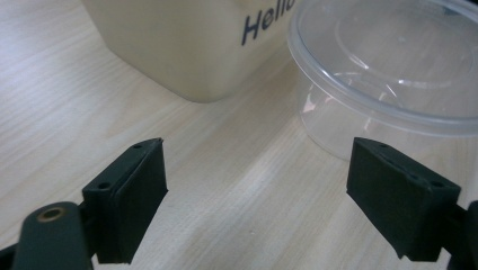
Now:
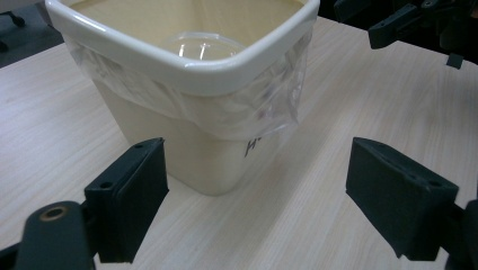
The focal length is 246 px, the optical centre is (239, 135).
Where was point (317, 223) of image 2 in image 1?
[332, 140]
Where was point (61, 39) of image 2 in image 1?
out of view
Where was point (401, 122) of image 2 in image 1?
[455, 38]
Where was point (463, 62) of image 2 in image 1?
out of view
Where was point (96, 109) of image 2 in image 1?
[72, 10]
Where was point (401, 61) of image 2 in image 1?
out of view
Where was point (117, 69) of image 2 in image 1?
out of view
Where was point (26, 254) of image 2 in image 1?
on the gripper
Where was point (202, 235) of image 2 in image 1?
[182, 144]
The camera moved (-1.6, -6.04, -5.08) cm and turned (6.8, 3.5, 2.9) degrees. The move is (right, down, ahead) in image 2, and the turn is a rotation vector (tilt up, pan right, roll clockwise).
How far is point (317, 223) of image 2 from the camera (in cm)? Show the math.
In image 1: (332, 140)
Lens distortion: small
Corrected for the turn = (332, 140) rotated by (-6.8, -3.5, -2.9) degrees = (317, 165)
Disparity in y = 165 − 223 = -58 px
Pixels from centre = 165 − 135 = 30 px
Depth = (focal length × move down − pixels from centre × move ahead) / disparity = (246 × (-6.04) − 30 × (-5.08)) / (-58) = (-1485.84 − (-152.4)) / (-58) = -1333.44 / (-58) = 23.0 cm
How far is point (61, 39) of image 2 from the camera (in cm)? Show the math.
In image 1: out of view, so can't triangulate
Depth ≈ 167.6 cm
